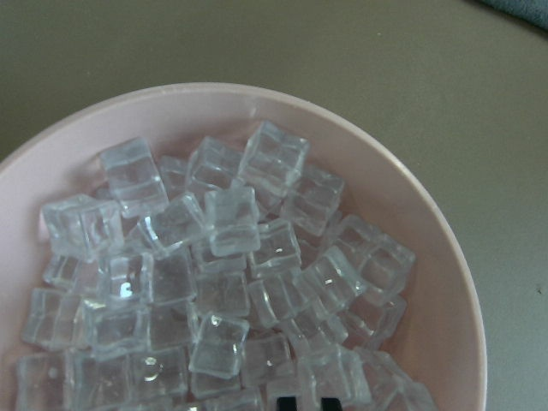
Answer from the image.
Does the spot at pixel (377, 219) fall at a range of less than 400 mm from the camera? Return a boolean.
True
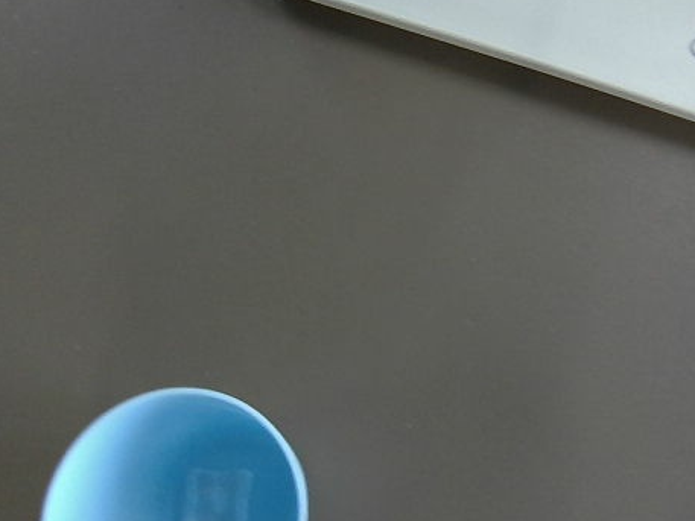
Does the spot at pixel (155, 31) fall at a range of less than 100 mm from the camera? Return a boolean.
False
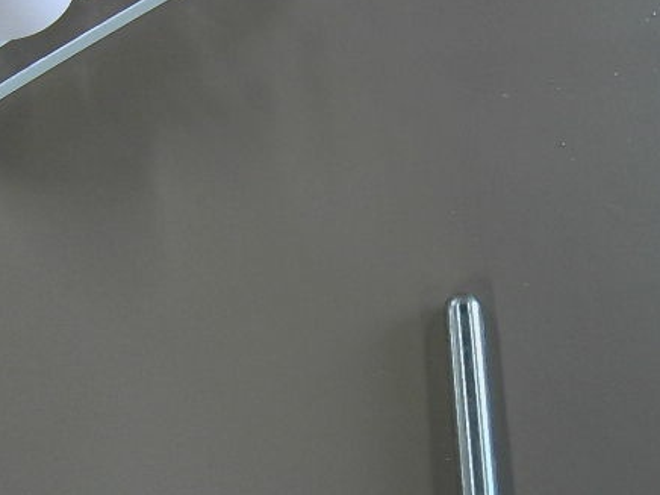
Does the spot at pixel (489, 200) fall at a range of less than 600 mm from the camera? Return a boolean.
True
